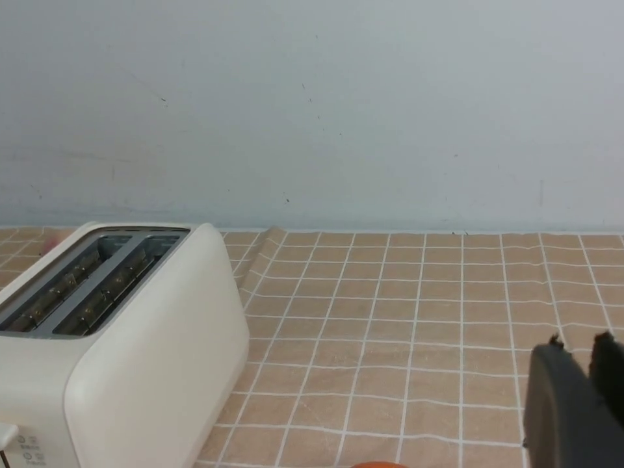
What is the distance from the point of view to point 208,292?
1.540 ft

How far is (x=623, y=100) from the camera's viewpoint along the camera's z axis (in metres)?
0.650

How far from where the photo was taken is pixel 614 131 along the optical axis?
2.196ft

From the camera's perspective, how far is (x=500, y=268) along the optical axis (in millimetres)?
681

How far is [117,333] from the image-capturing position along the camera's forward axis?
373mm

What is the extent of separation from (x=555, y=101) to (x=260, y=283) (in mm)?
407

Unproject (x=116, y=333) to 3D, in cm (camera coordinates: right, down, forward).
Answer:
(-12.1, 6.1, 37.3)

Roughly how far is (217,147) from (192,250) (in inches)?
14.69

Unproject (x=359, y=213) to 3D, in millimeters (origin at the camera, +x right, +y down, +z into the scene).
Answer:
(66, -28, 807)

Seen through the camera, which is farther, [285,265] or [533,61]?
[285,265]

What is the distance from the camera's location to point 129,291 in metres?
0.451

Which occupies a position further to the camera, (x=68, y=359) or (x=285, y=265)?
(x=285, y=265)

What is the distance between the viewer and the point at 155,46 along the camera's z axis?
0.760 metres

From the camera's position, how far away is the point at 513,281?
65.5 cm

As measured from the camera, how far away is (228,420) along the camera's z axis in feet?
1.716

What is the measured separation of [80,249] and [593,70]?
55.5cm

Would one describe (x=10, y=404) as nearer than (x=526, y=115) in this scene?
Yes

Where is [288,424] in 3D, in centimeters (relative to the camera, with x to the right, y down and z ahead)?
(-2.0, 16.4, 50.8)

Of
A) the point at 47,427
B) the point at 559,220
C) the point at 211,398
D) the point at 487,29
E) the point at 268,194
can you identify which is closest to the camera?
the point at 47,427

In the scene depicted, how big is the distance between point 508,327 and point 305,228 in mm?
344

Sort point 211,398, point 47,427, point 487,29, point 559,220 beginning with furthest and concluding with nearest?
point 559,220 > point 487,29 > point 211,398 > point 47,427

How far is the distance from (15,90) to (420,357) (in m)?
0.671

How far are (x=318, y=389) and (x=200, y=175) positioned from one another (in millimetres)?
408
